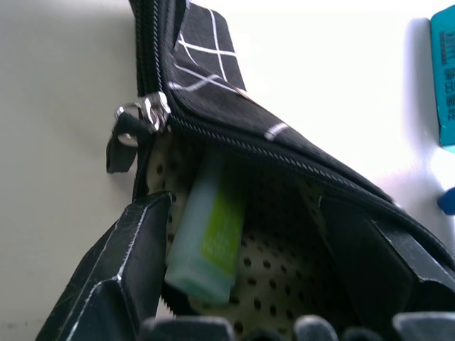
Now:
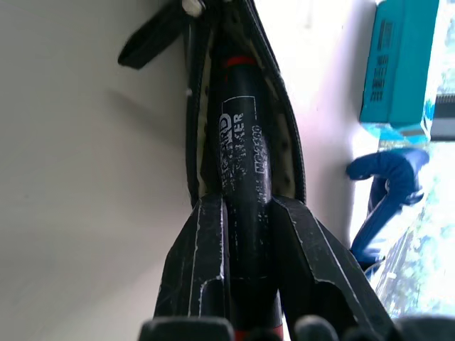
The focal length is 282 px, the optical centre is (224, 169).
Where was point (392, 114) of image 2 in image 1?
out of view
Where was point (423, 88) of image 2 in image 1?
out of view
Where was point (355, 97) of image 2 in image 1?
[428, 120]
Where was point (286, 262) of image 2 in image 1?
on the gripper
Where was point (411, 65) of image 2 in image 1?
out of view
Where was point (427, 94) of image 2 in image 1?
out of view
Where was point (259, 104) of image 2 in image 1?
moved
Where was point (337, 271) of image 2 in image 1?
on the gripper
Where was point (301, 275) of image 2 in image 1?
on the gripper
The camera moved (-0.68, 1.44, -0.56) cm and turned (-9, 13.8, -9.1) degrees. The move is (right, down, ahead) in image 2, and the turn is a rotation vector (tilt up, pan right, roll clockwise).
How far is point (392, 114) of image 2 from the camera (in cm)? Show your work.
Same point in image 1: out of view, so can't triangulate
Estimated depth ≈ 33.5 cm
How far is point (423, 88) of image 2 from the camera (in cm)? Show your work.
Same point in image 1: out of view, so can't triangulate
Estimated depth ≈ 32.2 cm
